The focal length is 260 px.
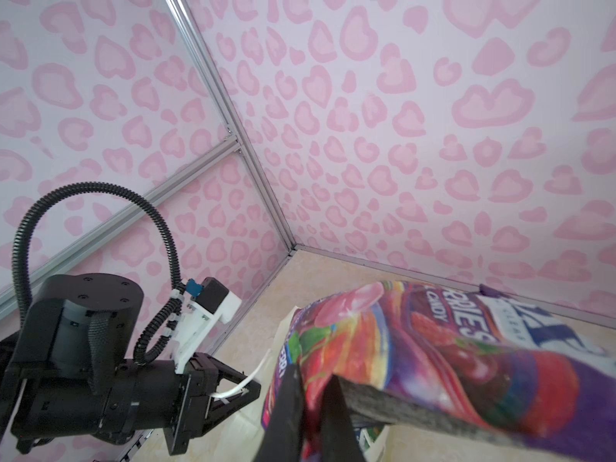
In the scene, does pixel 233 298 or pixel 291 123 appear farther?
pixel 291 123

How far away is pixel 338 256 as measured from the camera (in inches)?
32.95

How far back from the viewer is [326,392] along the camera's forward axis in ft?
0.252

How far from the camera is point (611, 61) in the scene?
308mm

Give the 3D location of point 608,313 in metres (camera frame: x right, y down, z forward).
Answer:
(0.551, 0.142, 0.475)

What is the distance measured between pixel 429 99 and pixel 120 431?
57.2cm

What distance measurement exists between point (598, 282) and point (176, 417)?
0.675 m

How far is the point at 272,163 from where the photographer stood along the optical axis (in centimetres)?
77.7

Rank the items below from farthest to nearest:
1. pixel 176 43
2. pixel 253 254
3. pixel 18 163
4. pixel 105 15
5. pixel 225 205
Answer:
1. pixel 253 254
2. pixel 225 205
3. pixel 176 43
4. pixel 105 15
5. pixel 18 163

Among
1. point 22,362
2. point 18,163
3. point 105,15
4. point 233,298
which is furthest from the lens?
point 105,15

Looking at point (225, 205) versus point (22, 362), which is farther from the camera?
point (225, 205)

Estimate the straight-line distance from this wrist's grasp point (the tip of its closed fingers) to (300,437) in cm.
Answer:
2.7

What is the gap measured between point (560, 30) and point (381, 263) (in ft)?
1.793

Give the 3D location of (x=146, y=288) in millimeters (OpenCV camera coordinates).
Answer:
(-405, 134, 645)

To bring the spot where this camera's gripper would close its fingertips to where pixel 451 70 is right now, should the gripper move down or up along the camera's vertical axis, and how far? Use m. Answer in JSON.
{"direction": "up", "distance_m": 0.283}

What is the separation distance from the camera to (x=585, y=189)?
1.284 ft

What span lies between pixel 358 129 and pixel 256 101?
0.289m

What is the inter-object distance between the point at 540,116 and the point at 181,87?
0.723 m

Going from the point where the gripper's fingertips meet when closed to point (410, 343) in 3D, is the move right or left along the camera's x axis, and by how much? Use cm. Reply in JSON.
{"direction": "right", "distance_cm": 3.7}

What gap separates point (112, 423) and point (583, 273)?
0.704 meters

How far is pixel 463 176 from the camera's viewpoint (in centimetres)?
48.4

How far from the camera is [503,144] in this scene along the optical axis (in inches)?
16.51

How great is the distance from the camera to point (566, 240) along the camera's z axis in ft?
1.462

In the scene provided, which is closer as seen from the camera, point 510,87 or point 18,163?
point 510,87

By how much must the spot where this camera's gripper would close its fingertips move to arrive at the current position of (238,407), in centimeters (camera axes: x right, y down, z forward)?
(-8.4, 14.8, 21.5)

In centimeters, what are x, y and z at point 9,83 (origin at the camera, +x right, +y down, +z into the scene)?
(-50.9, -23.4, 43.7)

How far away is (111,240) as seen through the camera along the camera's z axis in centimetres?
57.8
